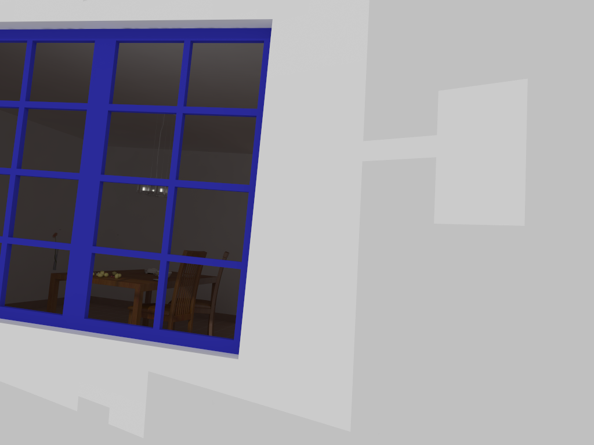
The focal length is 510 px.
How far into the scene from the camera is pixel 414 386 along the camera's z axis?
6.38 ft

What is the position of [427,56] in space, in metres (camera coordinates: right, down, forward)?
(0.51, -0.65, 2.02)

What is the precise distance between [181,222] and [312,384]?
6141mm

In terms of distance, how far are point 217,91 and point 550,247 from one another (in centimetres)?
339

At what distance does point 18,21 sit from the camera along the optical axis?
2473 mm

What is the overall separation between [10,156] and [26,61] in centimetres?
454

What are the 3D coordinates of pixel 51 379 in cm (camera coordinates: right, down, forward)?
(-110, 70, 230)

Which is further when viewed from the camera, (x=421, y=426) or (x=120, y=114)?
(x=120, y=114)

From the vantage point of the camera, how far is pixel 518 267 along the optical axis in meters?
1.89

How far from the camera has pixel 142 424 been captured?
7.17 feet

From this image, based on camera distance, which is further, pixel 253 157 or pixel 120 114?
pixel 120 114

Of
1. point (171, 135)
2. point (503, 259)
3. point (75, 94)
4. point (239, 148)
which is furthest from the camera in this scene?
point (239, 148)

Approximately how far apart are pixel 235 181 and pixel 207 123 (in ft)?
6.12

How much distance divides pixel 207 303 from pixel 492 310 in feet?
13.1

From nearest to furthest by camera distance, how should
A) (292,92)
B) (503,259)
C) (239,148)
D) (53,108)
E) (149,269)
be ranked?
1. (503,259)
2. (292,92)
3. (53,108)
4. (149,269)
5. (239,148)

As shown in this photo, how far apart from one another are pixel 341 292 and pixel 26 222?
20.1ft

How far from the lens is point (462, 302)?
1924 millimetres

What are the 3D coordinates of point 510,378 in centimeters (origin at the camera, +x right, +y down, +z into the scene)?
(77, 57, 187)

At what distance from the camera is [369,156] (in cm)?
204

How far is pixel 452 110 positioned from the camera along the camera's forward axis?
1.98 metres

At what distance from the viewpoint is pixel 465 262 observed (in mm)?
1932

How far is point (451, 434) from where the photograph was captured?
1903 millimetres

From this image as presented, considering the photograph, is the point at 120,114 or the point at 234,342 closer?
the point at 234,342
